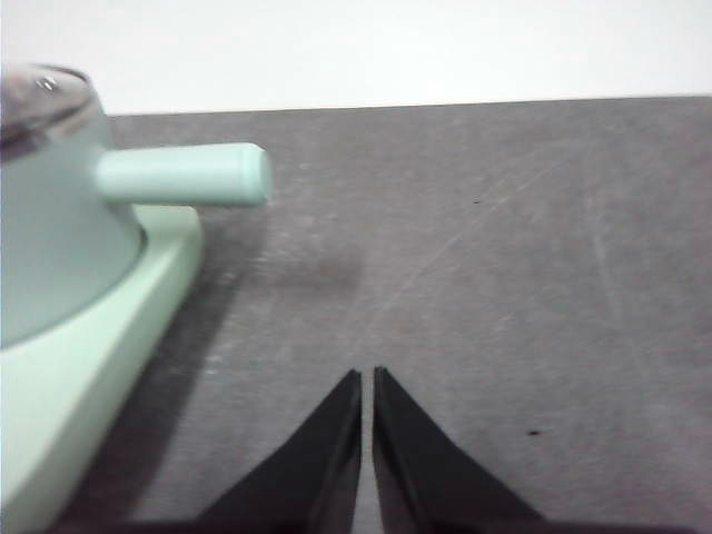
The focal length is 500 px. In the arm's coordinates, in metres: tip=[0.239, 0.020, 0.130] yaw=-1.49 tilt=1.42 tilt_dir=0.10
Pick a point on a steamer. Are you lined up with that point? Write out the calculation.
Steamer: pixel (50, 213)
Going straight down, the gripper lands: below the image
Gap right in the image ~ -0.141 m
Gap up in the image ~ 0.116 m
Image right, in the arm's axes = (cos(yaw), sin(yaw)) = (cos(-1.49), sin(-1.49)) = (0.081, -0.997)
Image up, in the arm's axes = (-sin(yaw), cos(yaw)) = (0.997, 0.081)
Move = gap right * image right + gap up * image up = -0.141 * (0.081, -0.997) + 0.116 * (0.997, 0.081) = (0.104, 0.150) m
Goal = tip + move = (0.239, 0.020) + (0.104, 0.150) = (0.343, 0.170) m
Distance to move = sqrt(0.104**2 + 0.150**2) = 0.183 m
Lined up (within 0.02 m)? 0.183 >= 0.02, so no
